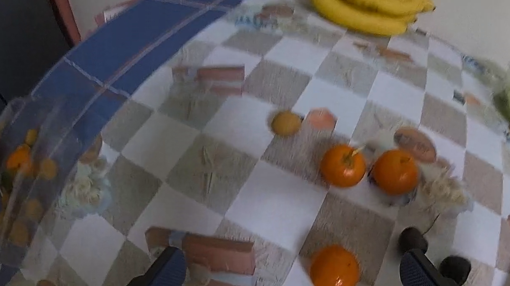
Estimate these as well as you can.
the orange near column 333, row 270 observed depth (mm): 161
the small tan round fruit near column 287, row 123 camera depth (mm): 225
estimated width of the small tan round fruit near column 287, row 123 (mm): 25
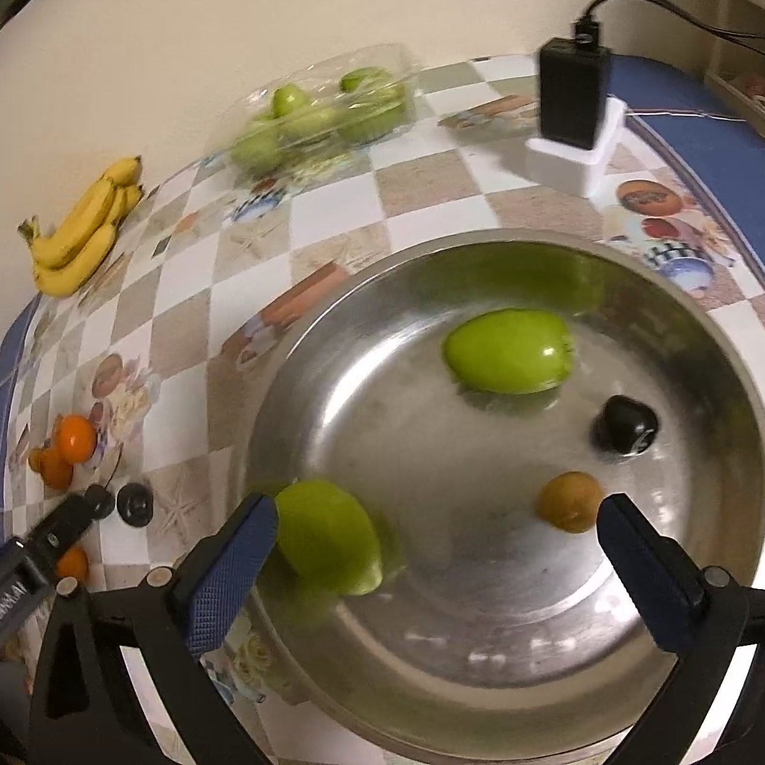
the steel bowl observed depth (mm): 134
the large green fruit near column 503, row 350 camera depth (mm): 147
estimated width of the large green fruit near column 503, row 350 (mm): 35
